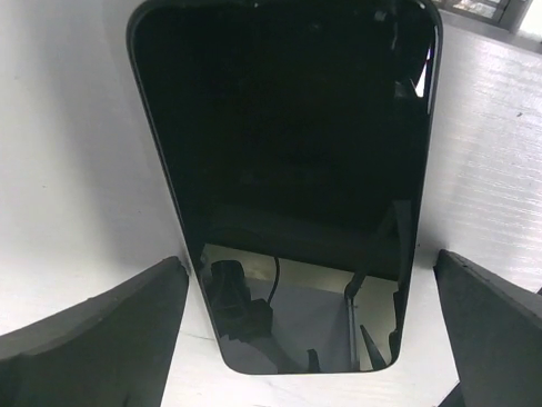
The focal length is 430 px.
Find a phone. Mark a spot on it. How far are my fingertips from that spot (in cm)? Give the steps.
Where the fingertips would meet: pixel (310, 262), depth: about 14.9 cm
Phone: pixel (287, 93), depth: about 10.4 cm
Forward = object depth - fingertip depth = 10.4 - 14.9 = -4.5 cm
Right of the fingertips: about -0.5 cm
Down from the fingertips: about -4.6 cm
Straight-line distance = sqrt(forward^2 + right^2 + down^2) = sqrt((-4.5)^2 + (-0.5)^2 + (-4.6)^2) = 6.5 cm
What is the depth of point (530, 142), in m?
0.119
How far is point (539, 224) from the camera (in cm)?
13.7
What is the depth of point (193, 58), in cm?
9.8
